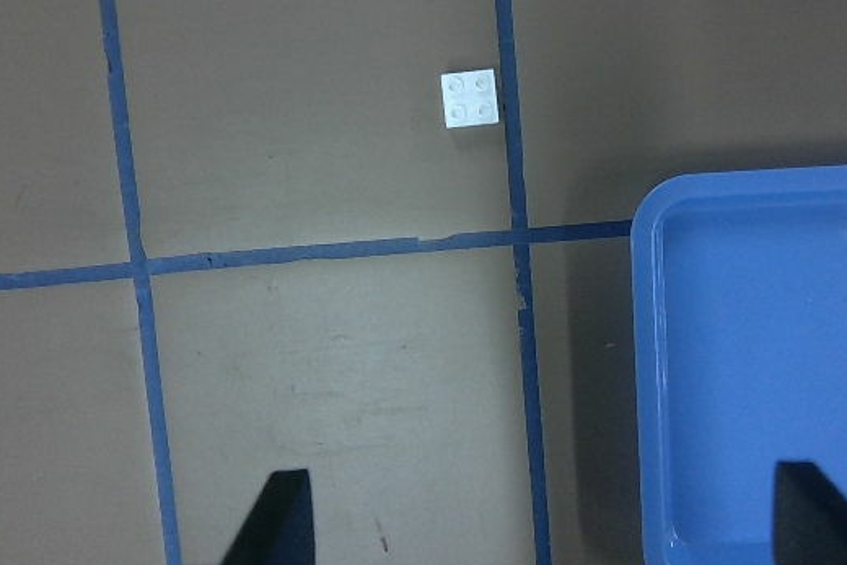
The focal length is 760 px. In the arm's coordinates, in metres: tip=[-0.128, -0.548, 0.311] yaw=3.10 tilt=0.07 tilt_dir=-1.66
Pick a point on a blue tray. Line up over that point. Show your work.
Blue tray: pixel (816, 302)
Where the gripper would land: (501, 282)
Gap right in the picture ≈ 0.197 m
Gap up in the picture ≈ -0.017 m
Picture right, in the arm's axes = (cos(yaw), sin(yaw)) = (cos(3.10), sin(3.10)) = (-0.999, 0.042)
Picture up, in the arm's axes = (-sin(yaw), cos(yaw)) = (-0.042, -0.999)
Move = gap right × picture right + gap up × picture up = 0.197 × (-0.999, 0.042) + (-0.017) × (-0.042, -0.999) = (-0.196, 0.025) m
Goal = tip + move = (-0.128, -0.548) + (-0.196, 0.025) = (-0.324, -0.523) m
Length of the move = √((-0.196)² + 0.025²) = 0.198 m
Lined up already (within 0.02 m)? 0.198 ≥ 0.02, so no
